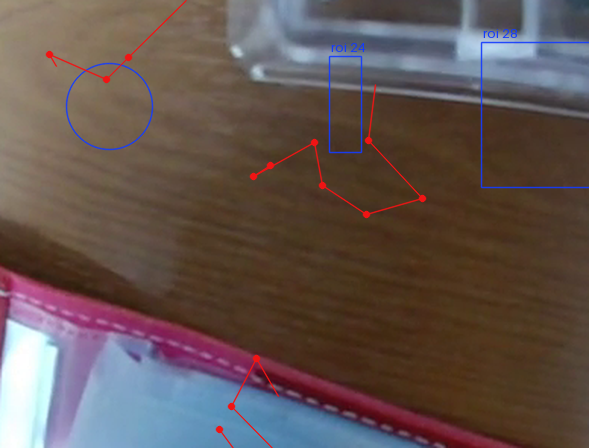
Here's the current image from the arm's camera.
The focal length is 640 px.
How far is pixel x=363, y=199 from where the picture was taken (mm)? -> 90
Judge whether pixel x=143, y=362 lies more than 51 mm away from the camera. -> yes
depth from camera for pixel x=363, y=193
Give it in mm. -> 90
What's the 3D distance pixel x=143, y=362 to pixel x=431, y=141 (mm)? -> 54
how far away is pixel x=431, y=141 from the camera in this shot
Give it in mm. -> 86
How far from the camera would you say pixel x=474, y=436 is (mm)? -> 91
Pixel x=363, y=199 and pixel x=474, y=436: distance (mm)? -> 40
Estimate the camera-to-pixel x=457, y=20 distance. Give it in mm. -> 81
